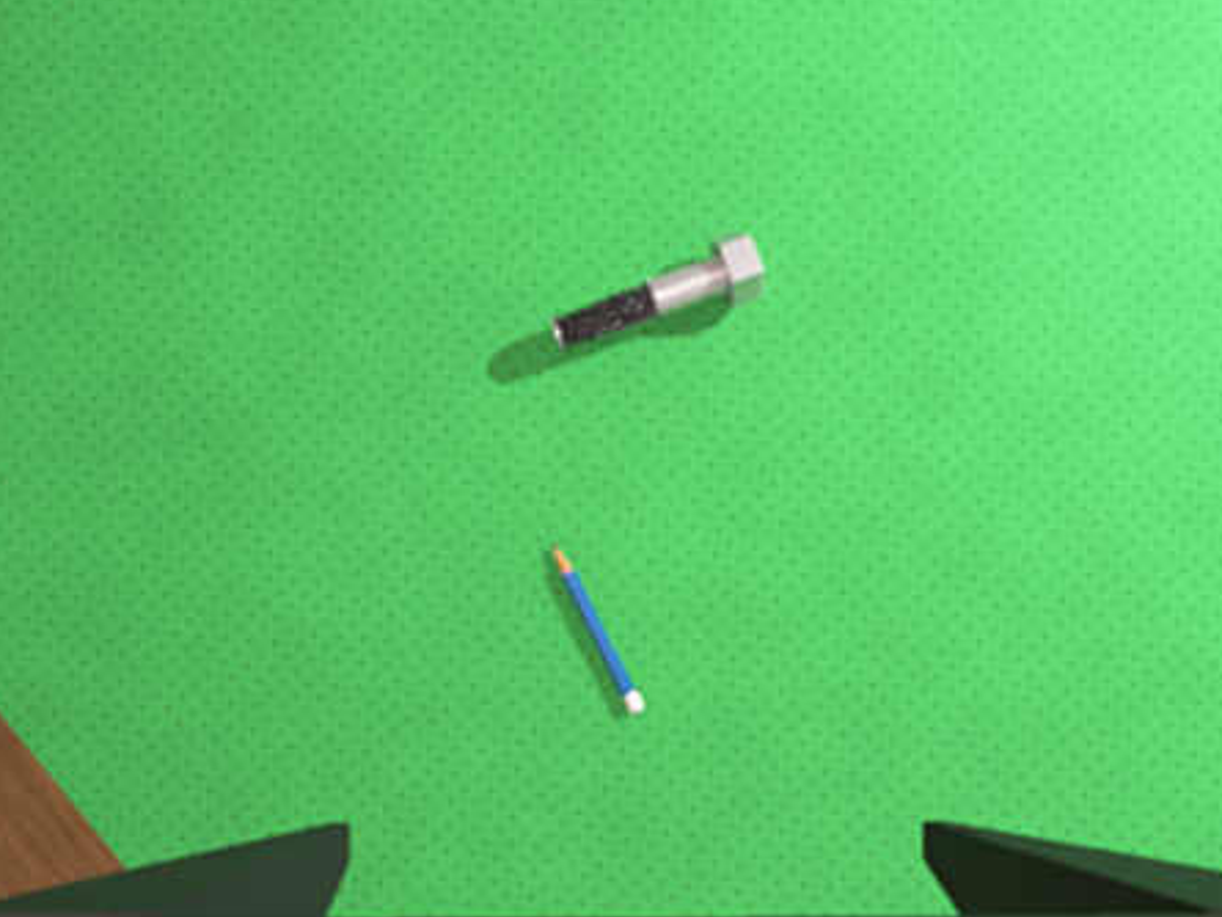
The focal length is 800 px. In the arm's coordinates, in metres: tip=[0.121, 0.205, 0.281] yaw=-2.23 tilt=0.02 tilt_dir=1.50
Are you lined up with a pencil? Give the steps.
Pencil: at (598, 634)
Going straight down, the gripper lands at: (609, 627)
Error right in the image ≈ -0.005 m
Error up in the image ≈ -0.003 m
Image right, in the arm's axes = (cos(yaw), sin(yaw)) = (cos(-2.23), sin(-2.23)) = (-0.612, -0.790)
Image up, in the arm's axes = (-sin(yaw), cos(yaw)) = (0.790, -0.612)
Move = error right × image right + error up × image up = -0.005 × (-0.612, -0.790) + (-0.003) × (0.790, -0.612) = (0.001, 0.006) m
Target = tip + move = (0.121, 0.205) + (0.001, 0.006) = (0.122, 0.211) m
Distance to move = √(0.001² + 0.006²) = 0.006 m
Lined up (within 0.02 m)? 0.006 < 0.02, so yes
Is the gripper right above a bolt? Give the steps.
Bolt: at (670, 293)
Going straight down, the gripper lands at: (609, 627)
Error right in the image ≈ 0.030 m
Error up in the image ≈ 0.164 m
Image right, in the arm's axes = (cos(yaw), sin(yaw)) = (cos(-2.23), sin(-2.23)) = (-0.612, -0.790)
Image up, in the arm's axes = (-sin(yaw), cos(yaw)) = (0.790, -0.612)
Move = error right × image right + error up × image up = 0.030 × (-0.612, -0.790) + 0.164 × (0.790, -0.612) = (0.111, -0.124) m
Target = tip + move = (0.121, 0.205) + (0.111, -0.124) = (0.232, 0.081) m
Distance to move = √(0.111² + (-0.124)²) = 0.166 m
Lined up (within 0.02 m)? 0.166 ≥ 0.02, so no
